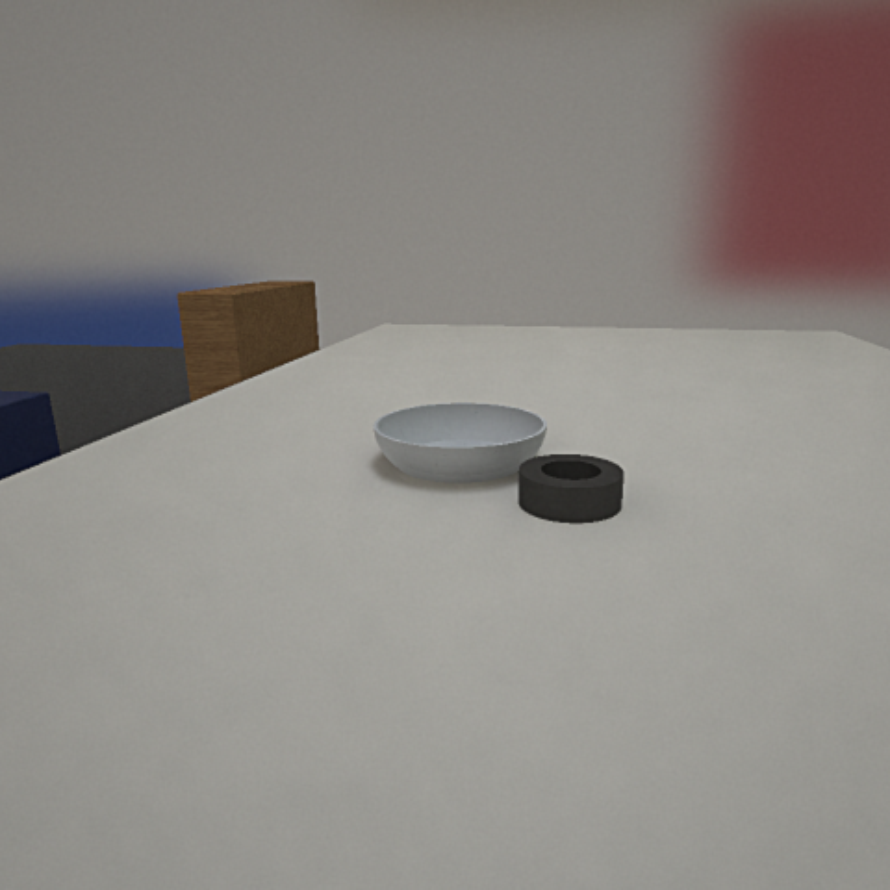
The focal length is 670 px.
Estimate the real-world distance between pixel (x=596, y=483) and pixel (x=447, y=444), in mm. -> 149 mm
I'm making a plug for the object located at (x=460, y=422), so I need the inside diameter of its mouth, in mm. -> 105 mm
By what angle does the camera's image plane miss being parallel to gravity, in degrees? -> 17 deg
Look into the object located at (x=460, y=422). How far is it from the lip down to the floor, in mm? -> 24 mm
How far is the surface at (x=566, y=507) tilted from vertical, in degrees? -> 0 deg
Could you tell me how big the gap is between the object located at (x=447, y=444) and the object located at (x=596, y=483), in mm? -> 13 mm
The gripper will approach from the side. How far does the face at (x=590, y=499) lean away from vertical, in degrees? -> 0 deg
